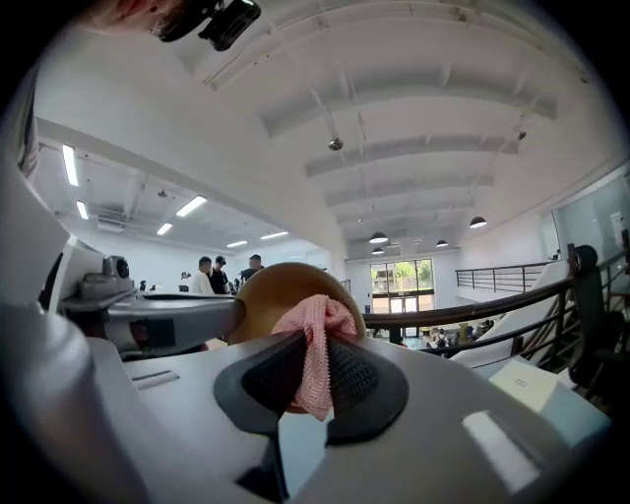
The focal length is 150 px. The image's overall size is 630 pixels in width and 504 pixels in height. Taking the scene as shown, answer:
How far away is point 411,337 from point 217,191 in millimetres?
10043

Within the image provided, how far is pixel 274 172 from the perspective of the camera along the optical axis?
2.380 m

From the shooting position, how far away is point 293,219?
300.1 cm

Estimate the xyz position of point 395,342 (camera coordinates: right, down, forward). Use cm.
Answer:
(46.7, 48.4, 71.9)

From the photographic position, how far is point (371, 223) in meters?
6.459

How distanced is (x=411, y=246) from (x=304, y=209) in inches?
218.14

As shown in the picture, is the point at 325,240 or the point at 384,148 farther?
the point at 325,240

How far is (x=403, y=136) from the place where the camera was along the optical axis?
2.354 m

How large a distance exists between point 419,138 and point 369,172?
1.542 m

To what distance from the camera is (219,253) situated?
6692 mm

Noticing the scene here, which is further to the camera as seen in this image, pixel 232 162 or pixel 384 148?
pixel 384 148

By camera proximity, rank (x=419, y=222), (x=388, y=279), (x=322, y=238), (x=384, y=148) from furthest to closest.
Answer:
1. (x=388, y=279)
2. (x=419, y=222)
3. (x=322, y=238)
4. (x=384, y=148)

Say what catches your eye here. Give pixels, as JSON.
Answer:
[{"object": "pink knitted cloth", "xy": [318, 335]}]

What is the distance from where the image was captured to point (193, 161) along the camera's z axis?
109.4cm

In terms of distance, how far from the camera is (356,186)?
4.296 meters

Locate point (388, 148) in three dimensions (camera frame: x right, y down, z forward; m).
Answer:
(1.718, -2.489, 2.755)

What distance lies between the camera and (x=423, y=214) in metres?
5.281

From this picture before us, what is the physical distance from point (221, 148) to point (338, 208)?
183.11 inches
